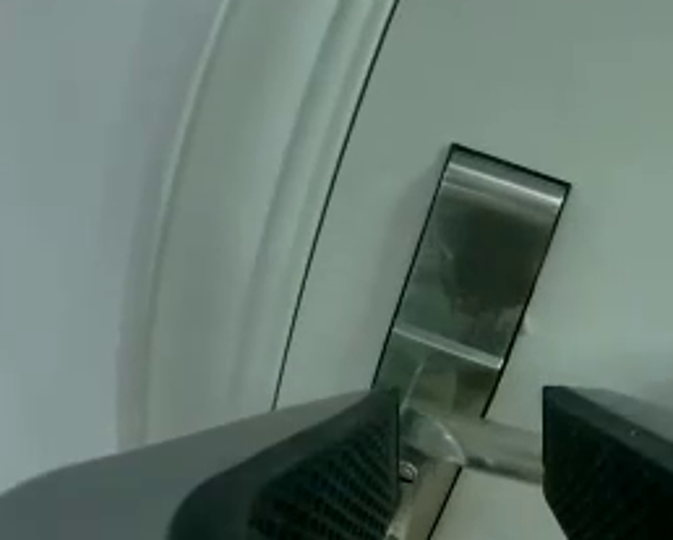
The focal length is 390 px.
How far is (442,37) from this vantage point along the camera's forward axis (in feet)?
0.619

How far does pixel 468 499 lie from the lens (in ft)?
0.779

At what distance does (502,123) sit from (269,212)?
0.465 feet

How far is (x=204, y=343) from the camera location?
0.268 m

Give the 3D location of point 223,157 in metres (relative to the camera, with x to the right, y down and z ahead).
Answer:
(-0.068, -0.063, 0.233)

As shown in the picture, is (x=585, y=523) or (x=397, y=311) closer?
(x=585, y=523)

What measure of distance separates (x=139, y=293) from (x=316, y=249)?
126 millimetres

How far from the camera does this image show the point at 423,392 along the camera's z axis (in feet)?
0.720

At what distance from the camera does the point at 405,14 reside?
0.194m

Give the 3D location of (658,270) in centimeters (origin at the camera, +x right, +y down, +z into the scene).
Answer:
(16.9, 0.6, 16.5)

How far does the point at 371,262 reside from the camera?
0.741 feet

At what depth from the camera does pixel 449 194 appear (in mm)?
194

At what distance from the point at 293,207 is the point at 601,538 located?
21.0 cm

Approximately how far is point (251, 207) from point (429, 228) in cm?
10.5

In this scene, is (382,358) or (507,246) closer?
(507,246)

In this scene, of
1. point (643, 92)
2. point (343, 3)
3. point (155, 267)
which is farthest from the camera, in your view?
point (155, 267)

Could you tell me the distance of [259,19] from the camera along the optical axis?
0.684 ft

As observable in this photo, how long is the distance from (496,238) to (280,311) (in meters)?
0.138

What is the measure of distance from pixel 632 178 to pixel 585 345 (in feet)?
0.321

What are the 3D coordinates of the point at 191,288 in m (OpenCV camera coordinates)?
(-0.091, 0.012, 0.259)

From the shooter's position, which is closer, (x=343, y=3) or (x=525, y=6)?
(x=525, y=6)

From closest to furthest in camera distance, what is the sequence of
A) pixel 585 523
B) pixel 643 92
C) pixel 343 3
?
pixel 585 523, pixel 643 92, pixel 343 3

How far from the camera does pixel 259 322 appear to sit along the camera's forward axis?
0.258 m
